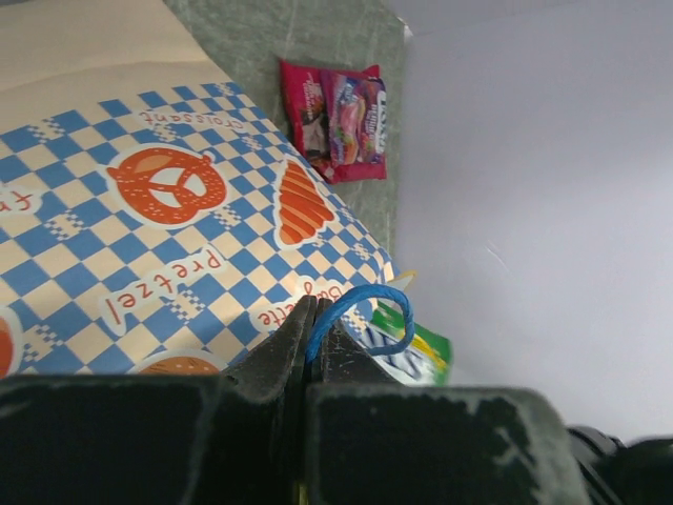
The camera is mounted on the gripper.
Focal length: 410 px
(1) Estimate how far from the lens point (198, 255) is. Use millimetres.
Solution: ~190 millimetres
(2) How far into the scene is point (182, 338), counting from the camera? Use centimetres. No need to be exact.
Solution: ~17 centimetres
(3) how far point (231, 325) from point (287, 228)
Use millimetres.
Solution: ~65 millimetres
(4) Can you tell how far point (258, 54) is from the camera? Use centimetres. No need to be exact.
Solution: ~53 centimetres
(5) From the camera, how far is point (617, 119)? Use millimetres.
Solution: ~701 millimetres
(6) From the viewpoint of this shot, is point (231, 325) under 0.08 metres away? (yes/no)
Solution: no
